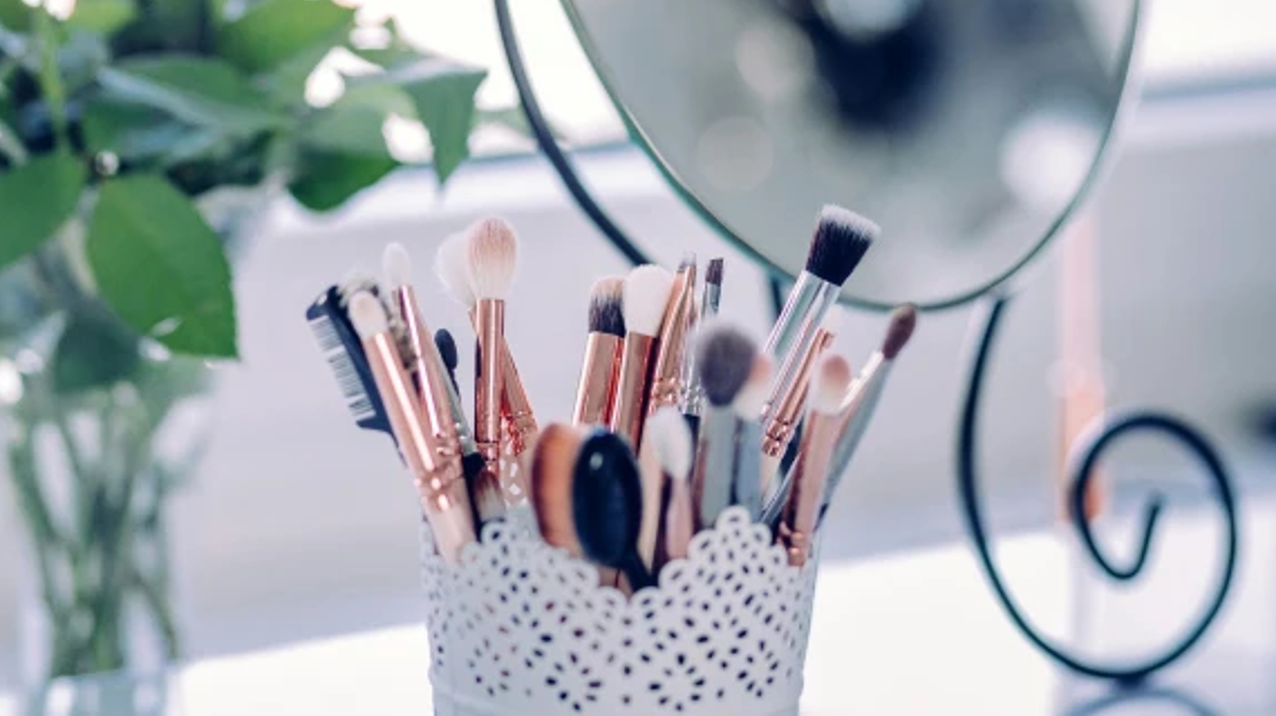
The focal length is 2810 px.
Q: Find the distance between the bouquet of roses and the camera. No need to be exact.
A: 90 cm
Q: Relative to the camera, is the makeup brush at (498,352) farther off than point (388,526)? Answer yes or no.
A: no
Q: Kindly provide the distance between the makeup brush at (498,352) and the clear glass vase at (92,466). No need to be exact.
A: 17 cm
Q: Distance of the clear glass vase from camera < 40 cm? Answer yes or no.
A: no
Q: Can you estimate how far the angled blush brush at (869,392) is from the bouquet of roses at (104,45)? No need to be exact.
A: 27 cm
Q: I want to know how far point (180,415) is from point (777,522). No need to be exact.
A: 22 cm
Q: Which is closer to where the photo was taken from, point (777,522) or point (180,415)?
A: point (777,522)
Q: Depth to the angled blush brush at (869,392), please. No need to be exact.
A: 83 cm
